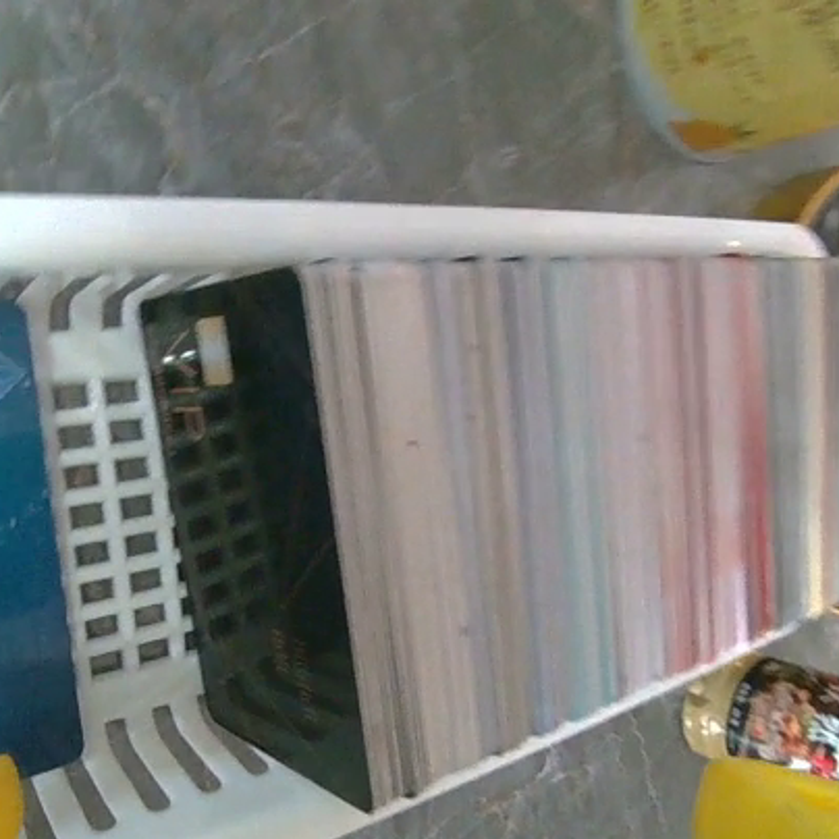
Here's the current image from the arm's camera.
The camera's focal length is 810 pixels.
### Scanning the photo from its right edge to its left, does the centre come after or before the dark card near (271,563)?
Before

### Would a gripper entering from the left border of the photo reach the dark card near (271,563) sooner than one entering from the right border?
Yes

